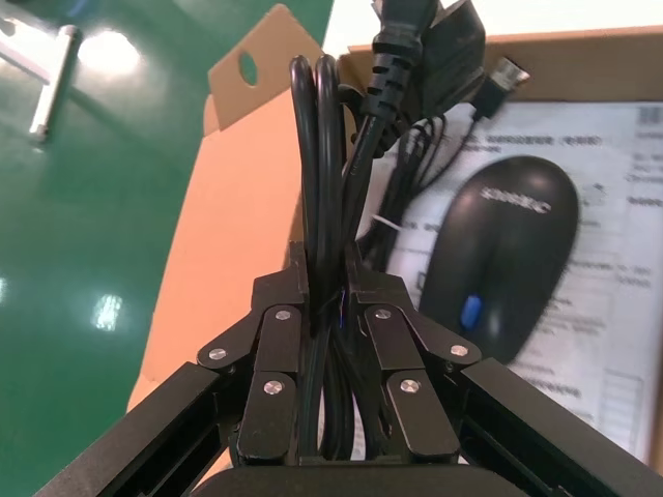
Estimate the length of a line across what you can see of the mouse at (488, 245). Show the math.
Physical span: about 6.0 cm
Edge pixels: (442, 224), (559, 277)
Apparent span = sqrt((559 - 442)^2 + (277 - 224)^2) = 128 px
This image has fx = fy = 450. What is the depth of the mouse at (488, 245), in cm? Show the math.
Distance = focal length * physical span / apparent span = 450 * 6.0 / 128 = 21.1 cm
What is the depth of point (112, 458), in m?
0.081
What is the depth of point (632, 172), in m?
0.218
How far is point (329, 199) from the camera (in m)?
0.146
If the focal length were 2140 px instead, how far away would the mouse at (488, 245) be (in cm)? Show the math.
Distance = focal length * physical span / apparent span = 2140 * 6.0 / 128 = 100.3 cm
